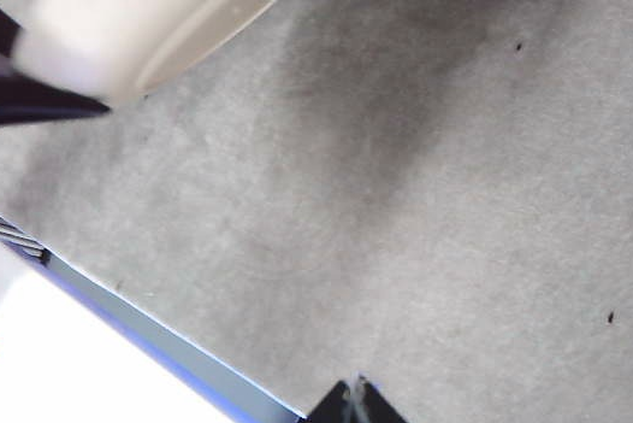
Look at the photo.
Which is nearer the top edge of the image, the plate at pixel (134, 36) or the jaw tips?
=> The plate at pixel (134, 36).
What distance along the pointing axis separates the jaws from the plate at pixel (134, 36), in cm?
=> Approx. 9.7 centimetres.
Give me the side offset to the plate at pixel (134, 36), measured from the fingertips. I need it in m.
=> Left: 0.080 metres.
